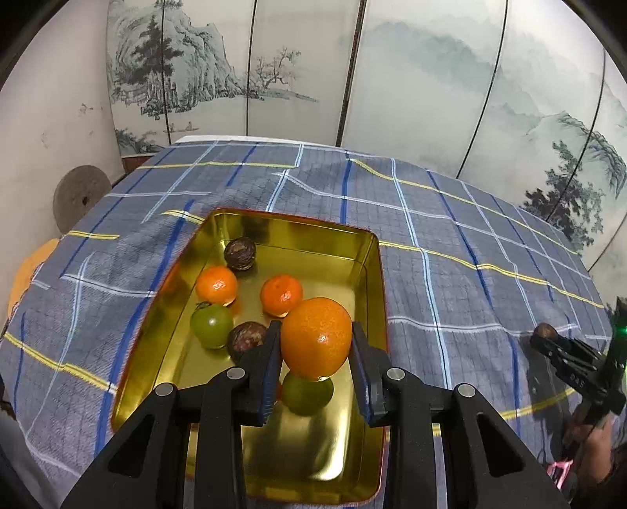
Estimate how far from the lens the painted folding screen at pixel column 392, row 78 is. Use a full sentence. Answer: Seen from the camera, the painted folding screen at pixel column 392, row 78 lies at a depth of 58.6 cm.
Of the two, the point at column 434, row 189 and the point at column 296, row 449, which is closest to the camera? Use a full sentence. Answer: Of the point at column 296, row 449 and the point at column 434, row 189, the one nearer the lens is the point at column 296, row 449.
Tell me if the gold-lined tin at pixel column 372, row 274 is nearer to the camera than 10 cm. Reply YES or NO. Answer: NO
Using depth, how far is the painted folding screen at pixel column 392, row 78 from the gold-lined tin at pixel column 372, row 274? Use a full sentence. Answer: A string stretched from the painted folding screen at pixel column 392, row 78 to the gold-lined tin at pixel column 372, row 274 would measure 74.9 cm.
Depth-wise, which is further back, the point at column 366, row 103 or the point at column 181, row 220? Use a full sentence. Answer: Of the point at column 366, row 103 and the point at column 181, row 220, the one farther from the camera is the point at column 366, row 103.
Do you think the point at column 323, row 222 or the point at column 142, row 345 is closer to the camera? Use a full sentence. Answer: Between the point at column 323, row 222 and the point at column 142, row 345, the one that comes first in depth is the point at column 142, row 345.
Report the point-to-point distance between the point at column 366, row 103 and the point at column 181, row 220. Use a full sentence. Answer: The point at column 366, row 103 and the point at column 181, row 220 sit about 73.7 cm from each other.
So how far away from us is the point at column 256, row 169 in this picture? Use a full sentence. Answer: The point at column 256, row 169 appears at a camera distance of 39.9 cm.
